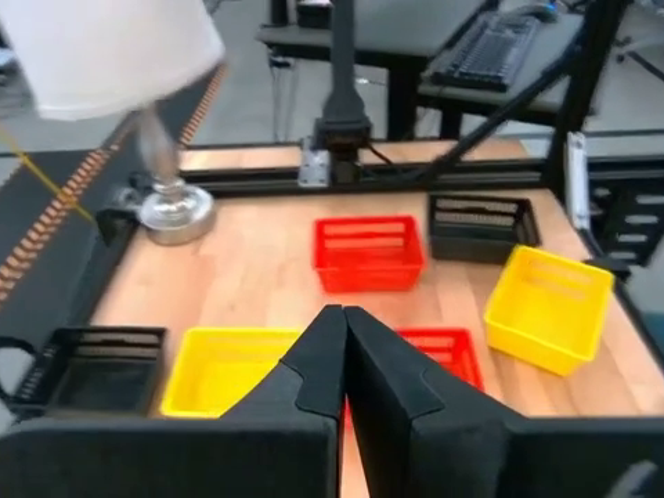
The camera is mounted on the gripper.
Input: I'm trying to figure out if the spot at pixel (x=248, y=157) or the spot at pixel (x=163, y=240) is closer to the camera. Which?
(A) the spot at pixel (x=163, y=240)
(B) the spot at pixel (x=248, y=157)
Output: (A) the spot at pixel (x=163, y=240)
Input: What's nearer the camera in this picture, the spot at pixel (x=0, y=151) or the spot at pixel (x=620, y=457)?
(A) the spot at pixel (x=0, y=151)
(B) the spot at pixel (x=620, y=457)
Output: (B) the spot at pixel (x=620, y=457)
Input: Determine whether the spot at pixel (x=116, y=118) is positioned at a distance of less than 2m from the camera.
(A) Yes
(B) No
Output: (B) No
